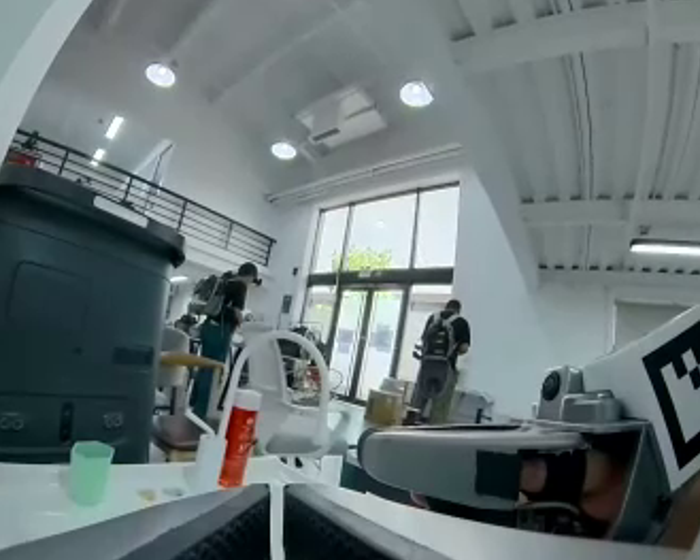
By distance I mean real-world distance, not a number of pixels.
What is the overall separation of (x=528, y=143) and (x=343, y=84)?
398.0 centimetres

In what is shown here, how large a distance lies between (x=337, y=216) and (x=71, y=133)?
18.946ft

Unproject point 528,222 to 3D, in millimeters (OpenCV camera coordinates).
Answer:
(1897, -631, 3387)

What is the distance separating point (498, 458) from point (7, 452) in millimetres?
748

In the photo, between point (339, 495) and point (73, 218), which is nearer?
point (339, 495)

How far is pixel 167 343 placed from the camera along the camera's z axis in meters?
1.21

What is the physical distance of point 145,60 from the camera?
4478 millimetres

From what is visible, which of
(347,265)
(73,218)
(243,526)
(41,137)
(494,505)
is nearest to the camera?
(243,526)

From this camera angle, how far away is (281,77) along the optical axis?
5285 millimetres

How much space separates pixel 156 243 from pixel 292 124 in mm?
6577

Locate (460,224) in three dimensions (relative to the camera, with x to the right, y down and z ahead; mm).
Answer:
(1884, -950, 5599)

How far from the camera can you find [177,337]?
1.24 meters

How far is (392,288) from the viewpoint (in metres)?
6.45

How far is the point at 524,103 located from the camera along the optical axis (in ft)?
6.70

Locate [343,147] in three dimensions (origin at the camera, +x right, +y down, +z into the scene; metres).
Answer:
(-0.067, -2.804, 6.807)

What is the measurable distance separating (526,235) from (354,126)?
12.731 ft

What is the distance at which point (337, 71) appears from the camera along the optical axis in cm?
508.8

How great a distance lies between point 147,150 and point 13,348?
643.7 centimetres

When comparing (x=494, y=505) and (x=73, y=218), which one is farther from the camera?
(x=73, y=218)

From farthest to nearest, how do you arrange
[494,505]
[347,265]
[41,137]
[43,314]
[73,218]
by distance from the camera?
[347,265] > [41,137] > [73,218] > [43,314] > [494,505]

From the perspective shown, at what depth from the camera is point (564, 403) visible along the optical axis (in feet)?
0.51

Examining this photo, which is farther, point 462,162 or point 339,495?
point 462,162

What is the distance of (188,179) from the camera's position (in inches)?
233.38
